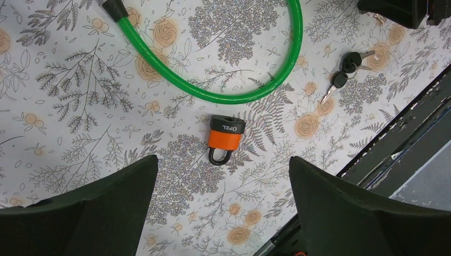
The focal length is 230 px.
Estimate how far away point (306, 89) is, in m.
0.332
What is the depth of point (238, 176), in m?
0.353
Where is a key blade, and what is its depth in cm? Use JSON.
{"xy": [372, 53], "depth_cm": 33.1}
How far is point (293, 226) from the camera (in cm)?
40.7
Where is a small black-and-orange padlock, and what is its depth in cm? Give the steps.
Pixel: (227, 126)
Edges: (209, 138), (238, 143)
Size in pixels = √((238 - 209)² + (143 - 138)²) = 29 px
Physical size ≈ 4.0 cm
Distance = focal length · physical size / size in pixels = 230 · 4.0 / 29 = 31.7 cm
